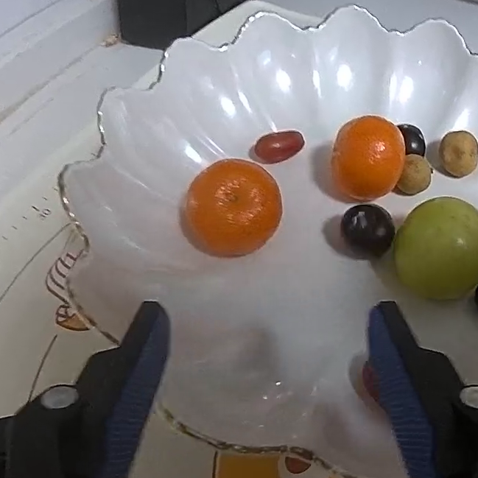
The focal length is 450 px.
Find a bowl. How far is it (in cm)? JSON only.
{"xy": [266, 328], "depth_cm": 20.5}
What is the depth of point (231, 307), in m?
0.21
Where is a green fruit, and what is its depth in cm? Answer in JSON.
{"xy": [443, 248], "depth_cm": 18.6}
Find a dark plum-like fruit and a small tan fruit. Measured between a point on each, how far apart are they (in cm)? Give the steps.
Dark plum-like fruit: pixel (369, 228), depth ≈ 21.9 cm
Small tan fruit: pixel (459, 145), depth ≈ 25.2 cm
Difference in the image plane ≈ 7.9 cm
Depth difference = 25.2 - 21.9 = 3.3 cm
Straight-line distance = sqrt(difference in the image plane^2 + depth difference^2) = sqrt(7.9^2 + 3.3^2) = 8.6 cm
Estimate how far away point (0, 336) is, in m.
0.21
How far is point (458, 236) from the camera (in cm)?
18.5
